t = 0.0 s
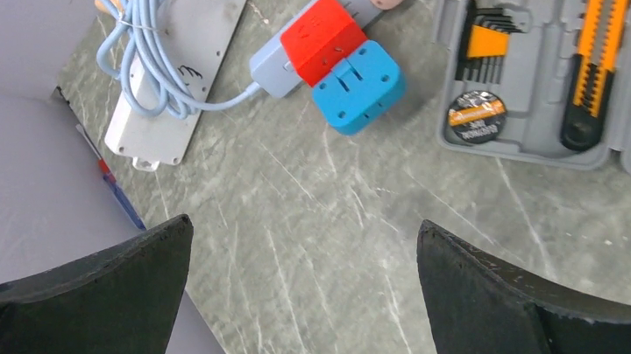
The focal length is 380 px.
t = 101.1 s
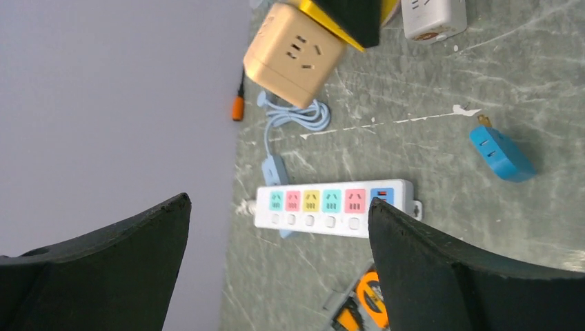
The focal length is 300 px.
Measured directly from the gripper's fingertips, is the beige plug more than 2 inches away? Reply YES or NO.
YES

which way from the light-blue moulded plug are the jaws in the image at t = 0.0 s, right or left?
left

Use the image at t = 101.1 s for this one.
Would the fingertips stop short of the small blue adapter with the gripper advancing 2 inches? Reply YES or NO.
YES

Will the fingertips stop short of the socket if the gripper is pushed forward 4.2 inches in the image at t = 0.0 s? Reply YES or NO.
YES

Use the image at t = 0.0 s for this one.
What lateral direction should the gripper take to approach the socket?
left

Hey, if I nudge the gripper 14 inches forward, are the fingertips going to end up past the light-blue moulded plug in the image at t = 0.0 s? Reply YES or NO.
YES

